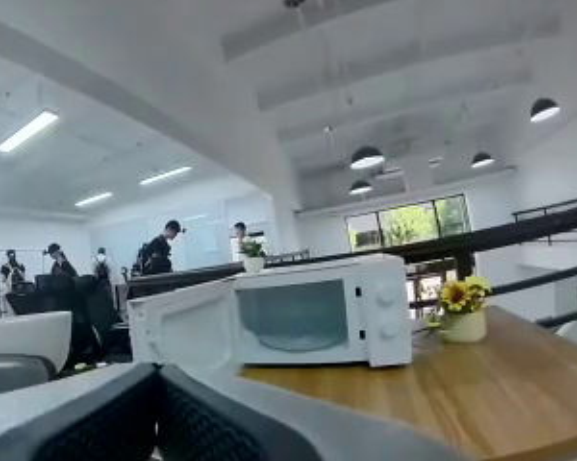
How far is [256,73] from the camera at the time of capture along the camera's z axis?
3941 millimetres

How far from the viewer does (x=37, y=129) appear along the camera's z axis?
227.9cm

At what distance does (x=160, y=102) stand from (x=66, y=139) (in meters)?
2.861

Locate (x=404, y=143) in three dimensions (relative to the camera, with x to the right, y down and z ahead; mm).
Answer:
(2515, -1782, 6359)

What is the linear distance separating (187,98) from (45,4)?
4.730 ft

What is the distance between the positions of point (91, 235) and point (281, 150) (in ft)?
13.681

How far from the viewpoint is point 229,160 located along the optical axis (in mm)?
3201

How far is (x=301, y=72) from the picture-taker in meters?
4.146

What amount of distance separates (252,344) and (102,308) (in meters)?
1.643

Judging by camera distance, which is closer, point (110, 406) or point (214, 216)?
point (110, 406)

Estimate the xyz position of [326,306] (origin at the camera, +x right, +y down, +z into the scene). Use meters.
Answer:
(0.130, 0.248, 1.002)

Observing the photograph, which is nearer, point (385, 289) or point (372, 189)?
point (385, 289)

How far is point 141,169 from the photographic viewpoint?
4.937 m

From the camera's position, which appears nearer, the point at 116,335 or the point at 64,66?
the point at 64,66

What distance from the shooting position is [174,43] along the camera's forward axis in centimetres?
220.6

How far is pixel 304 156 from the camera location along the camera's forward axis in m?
6.252

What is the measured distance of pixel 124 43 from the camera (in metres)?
1.517

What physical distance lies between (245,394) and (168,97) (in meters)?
2.366

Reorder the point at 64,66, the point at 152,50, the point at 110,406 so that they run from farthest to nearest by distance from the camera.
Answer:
the point at 152,50 → the point at 64,66 → the point at 110,406

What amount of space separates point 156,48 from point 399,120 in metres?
4.908

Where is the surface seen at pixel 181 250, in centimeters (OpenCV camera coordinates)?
(-201.7, 40.3, 535.6)

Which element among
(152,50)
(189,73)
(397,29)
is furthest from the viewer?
(397,29)

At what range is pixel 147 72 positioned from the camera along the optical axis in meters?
1.745
